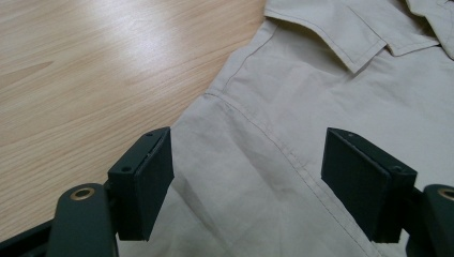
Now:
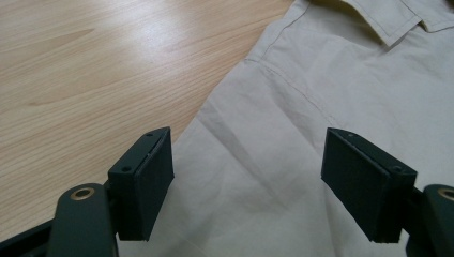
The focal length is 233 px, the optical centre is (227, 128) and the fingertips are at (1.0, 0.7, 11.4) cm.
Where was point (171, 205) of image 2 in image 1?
out of view
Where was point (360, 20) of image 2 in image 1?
[325, 46]
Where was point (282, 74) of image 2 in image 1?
[241, 109]
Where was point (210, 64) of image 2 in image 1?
[171, 98]
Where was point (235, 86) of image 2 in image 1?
[191, 125]
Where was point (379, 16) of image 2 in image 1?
[344, 42]
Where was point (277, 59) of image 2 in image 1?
[238, 92]
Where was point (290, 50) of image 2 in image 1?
[252, 81]
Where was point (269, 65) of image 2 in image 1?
[228, 100]
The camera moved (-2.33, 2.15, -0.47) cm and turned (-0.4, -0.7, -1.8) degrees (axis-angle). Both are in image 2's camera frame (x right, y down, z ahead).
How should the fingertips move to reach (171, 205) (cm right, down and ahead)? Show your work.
Same point in image 1: out of view, so can't triangulate
Estimated depth ≈ 11.1 cm
Right of the camera = (x − centre x) × depth / focal length = (171 − 227) × 11.1 / 233 = -2.7 cm
Down from the camera = (y − centre y) × depth / focal length = (205 − 128) × 11.1 / 233 = 3.7 cm
Offset = (right, down, depth) − fingertips = (-2.7, 3.7, 11.1) − (1.0, 0.7, 11.4) = (-3.7, 3.0, -0.3) cm
Would closing now pinch that exact spot? no
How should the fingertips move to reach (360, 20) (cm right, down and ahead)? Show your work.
Same point in image 1: (325, 46)
Lens distortion: small
Without the rotation = (325, 46) rotated by (0.4, 0.7, 1.8) degrees = (331, 47)
Parallax in x = 331 − 360 = -29 px
Pixels from centre = 331 − 227 = 104 px
Depth = (focal length × move right − pixels from centre × move ahead) / parallax = (233 × (-2.33) − 104 × (-0.47)) / (-29) = (-542.89 − (-48.88)) / (-29) = -494.01 / (-29) = 17.0 cm
Right of the camera ≈ 9.8 cm
Down from the camera ≈ -8.0 cm
Offset = (right, down, depth) − fingertips = (9.8, -8.0, 17.0) − (1.0, 0.7, 11.4) = (8.8, -8.7, 5.6) cm
Would closing now pinch that exact spot? no
